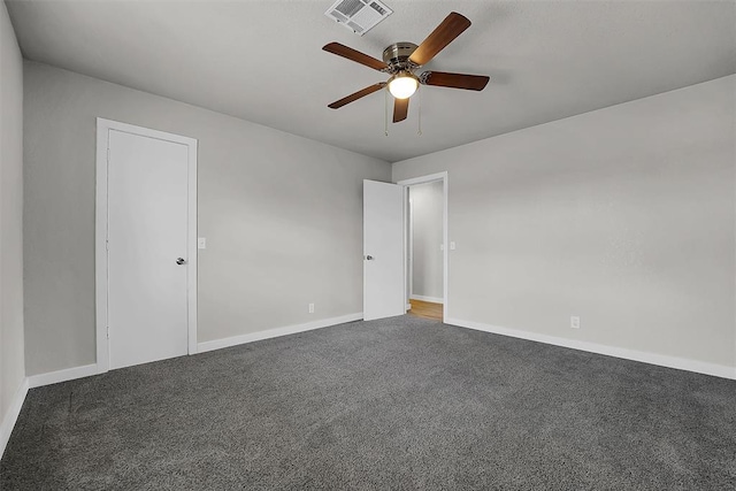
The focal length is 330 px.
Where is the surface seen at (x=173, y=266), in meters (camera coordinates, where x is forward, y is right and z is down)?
(3.16, -1.86, 0.20)

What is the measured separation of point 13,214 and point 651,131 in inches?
199

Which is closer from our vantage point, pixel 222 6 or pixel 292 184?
pixel 222 6

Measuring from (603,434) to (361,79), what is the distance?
9.64ft

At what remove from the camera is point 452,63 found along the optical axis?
8.23 feet

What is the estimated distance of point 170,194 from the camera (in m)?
3.14

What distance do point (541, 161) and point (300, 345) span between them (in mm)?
3382

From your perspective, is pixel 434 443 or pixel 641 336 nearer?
pixel 434 443

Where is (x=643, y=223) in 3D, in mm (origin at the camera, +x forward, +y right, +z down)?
(3104, 2578, -204)

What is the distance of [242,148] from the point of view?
3660 mm

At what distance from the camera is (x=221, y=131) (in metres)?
3.50

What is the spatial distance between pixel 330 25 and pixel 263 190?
214 cm

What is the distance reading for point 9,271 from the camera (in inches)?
79.4

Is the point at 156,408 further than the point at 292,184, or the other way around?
the point at 292,184

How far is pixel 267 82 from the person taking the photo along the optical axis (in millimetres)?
2791

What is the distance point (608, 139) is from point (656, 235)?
1020 mm

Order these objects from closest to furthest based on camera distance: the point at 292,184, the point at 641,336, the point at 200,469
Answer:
the point at 200,469 < the point at 641,336 < the point at 292,184

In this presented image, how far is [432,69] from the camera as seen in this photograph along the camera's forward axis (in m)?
2.61

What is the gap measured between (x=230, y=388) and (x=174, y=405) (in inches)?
14.9

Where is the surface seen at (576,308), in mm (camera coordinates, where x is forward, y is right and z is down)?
(3492, 2198, 666)

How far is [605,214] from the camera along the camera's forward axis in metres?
3.32

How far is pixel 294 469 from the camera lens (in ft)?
5.20

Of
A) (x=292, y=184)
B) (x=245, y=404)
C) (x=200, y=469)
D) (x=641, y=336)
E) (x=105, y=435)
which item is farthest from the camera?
(x=292, y=184)
